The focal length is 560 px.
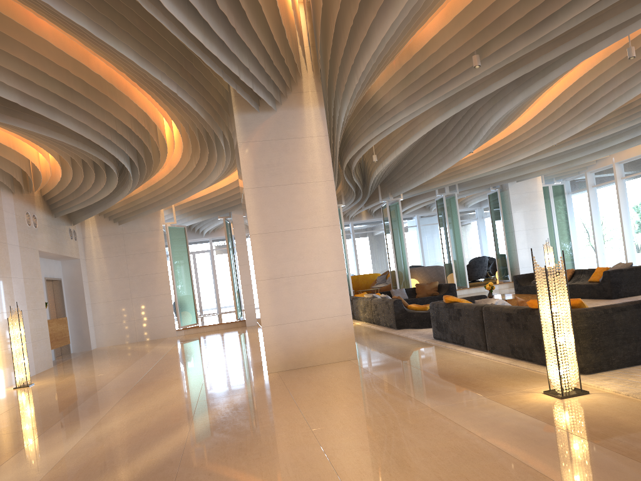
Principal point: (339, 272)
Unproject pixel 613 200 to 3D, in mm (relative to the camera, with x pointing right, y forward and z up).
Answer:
(8712, 17647, 2282)

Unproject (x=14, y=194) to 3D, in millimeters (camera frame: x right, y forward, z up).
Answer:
(-6611, 11291, 1588)

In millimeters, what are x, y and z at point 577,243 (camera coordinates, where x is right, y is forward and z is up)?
(8448, 19727, 1017)

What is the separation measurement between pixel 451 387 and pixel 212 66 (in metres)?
4.08

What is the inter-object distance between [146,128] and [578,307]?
268 inches

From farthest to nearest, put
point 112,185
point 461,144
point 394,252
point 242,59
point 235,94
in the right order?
point 394,252, point 461,144, point 112,185, point 235,94, point 242,59

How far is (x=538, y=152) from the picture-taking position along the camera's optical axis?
14.4 metres

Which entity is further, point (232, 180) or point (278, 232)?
point (232, 180)

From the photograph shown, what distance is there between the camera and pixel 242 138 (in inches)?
294

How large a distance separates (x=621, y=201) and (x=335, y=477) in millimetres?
16661

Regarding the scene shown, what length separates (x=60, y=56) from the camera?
19.9 feet

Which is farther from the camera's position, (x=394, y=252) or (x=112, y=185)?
(x=394, y=252)

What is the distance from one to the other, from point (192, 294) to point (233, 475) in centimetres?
1466

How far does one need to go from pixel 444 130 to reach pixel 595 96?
3075 mm

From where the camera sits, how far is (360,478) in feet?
10.6

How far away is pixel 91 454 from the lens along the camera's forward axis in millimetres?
4523

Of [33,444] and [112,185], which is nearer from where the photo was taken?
[33,444]

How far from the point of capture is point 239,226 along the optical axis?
16.9 m

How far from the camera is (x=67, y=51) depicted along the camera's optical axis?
597 centimetres

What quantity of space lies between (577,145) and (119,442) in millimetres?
12260

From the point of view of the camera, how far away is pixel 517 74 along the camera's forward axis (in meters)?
7.46

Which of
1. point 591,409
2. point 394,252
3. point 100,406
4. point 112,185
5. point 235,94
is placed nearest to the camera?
point 591,409

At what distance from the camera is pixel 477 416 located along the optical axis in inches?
164
